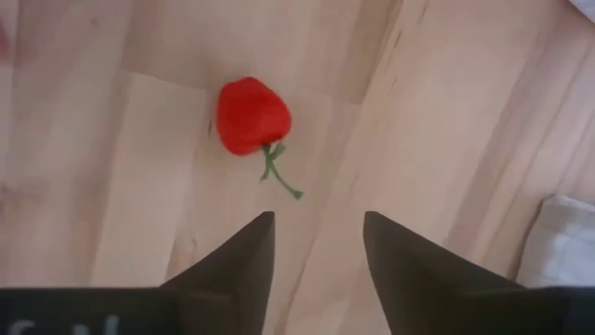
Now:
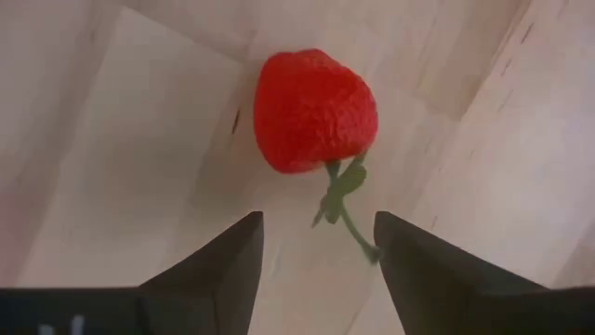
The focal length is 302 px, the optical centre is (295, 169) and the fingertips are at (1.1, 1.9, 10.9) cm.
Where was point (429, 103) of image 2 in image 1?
[335, 97]
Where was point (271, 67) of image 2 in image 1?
[224, 91]
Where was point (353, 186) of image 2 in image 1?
[276, 155]
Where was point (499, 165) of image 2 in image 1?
[396, 130]
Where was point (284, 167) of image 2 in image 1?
[239, 152]
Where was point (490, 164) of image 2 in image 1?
[389, 130]
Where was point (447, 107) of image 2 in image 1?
[350, 96]
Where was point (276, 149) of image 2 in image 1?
[232, 141]
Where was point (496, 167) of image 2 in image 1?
[394, 132]
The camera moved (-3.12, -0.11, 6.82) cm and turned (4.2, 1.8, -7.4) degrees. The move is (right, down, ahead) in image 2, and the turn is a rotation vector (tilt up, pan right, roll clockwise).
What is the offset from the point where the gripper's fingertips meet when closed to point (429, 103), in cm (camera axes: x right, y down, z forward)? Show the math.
In image 1: (335, 97)
Lens distortion: small
Corrected for the turn = (335, 97) rotated by (-4.2, -1.8, 7.4) degrees = (332, 125)
Parallax in x = 332 - 429 = -97 px
Pixels from centre = 332 - 295 = 37 px
Depth = (focal length * move right - pixels from centre * move ahead) / parallax = (302 * (-3.12) - 37 * 6.82) / (-97) = (-942.24 - 252.34) / (-97) = -1194.58 / (-97) = 12.3 cm
Right of the camera = (x - centre x) * depth / focal length = (429 - 295) * 12.3 / 302 = 5.5 cm
Down from the camera = (y - centre y) * depth / focal length = (103 - 169) * 12.3 / 302 = -2.7 cm
Offset = (right, down, depth) - fingertips = (5.5, -2.7, 12.3) - (1.1, 1.9, 10.9) = (4.4, -4.6, 1.4) cm
Between the fingers? no
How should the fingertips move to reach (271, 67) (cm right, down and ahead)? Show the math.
In image 1: (224, 91)
Lens distortion: small
Corrected for the turn = (224, 91) rotated by (-4.2, -1.8, 7.4) degrees = (224, 105)
Parallax in x = 224 - 271 = -47 px
Pixels from centre = 224 - 295 = -71 px
Depth = (focal length * move right - pixels from centre * move ahead) / parallax = (302 * (-3.12) - (-71) * 6.82) / (-47) = (-942.24 - (-484.22)) / (-47) = -458.02 / (-47) = 9.7 cm
Right of the camera = (x - centre x) * depth / focal length = (271 - 295) * 9.7 / 302 = -0.8 cm
Down from the camera = (y - centre y) * depth / focal length = (67 - 169) * 9.7 / 302 = -3.3 cm
Offset = (right, down, depth) - fingertips = (-0.8, -3.3, 9.7) - (1.1, 1.9, 10.9) = (-1.9, -5.2, -1.2) cm
Between the fingers? no
